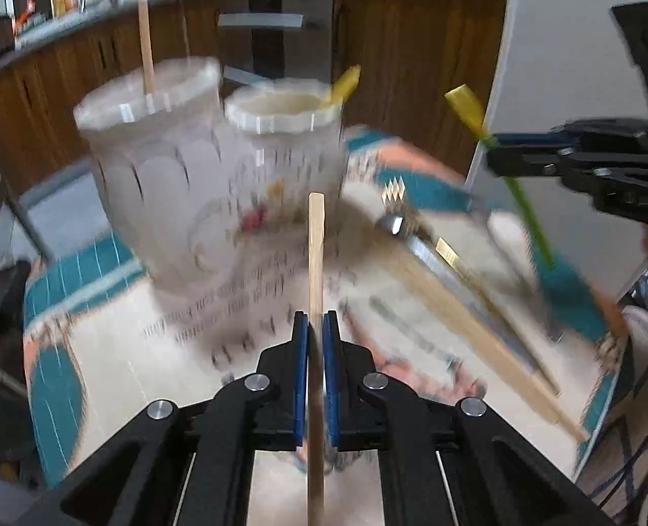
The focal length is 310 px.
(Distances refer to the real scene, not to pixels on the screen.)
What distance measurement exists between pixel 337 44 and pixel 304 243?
59.1 cm

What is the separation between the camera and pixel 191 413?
0.226 ft

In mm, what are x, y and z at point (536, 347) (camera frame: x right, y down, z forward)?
(148, 61, 173)

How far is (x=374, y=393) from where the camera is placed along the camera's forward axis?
0.247ft

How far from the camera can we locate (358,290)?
0.21 m

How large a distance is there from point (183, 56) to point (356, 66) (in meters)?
1.14

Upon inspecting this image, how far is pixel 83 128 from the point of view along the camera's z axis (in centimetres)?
10.2

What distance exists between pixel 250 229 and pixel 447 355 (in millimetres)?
147

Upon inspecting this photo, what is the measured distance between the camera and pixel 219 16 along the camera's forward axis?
2.740 feet

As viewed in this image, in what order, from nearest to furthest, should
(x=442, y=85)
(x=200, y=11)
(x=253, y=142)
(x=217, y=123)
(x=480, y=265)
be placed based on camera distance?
(x=217, y=123) < (x=253, y=142) < (x=480, y=265) < (x=442, y=85) < (x=200, y=11)

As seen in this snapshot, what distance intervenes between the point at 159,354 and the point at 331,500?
5.07 inches

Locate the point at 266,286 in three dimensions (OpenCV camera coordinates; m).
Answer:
(-0.039, 0.016, 0.206)

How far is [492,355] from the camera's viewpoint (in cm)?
17.2

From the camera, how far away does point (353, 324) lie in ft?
0.62

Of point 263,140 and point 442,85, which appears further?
point 442,85

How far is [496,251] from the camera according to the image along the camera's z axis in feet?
0.76

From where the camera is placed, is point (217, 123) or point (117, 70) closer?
point (217, 123)

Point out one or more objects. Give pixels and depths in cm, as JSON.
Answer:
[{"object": "wooden chopstick", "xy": [315, 249], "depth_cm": 15.0}, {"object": "fork", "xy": [398, 199], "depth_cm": 26.8}, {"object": "patterned tablecloth", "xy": [114, 371], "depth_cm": 15.4}]
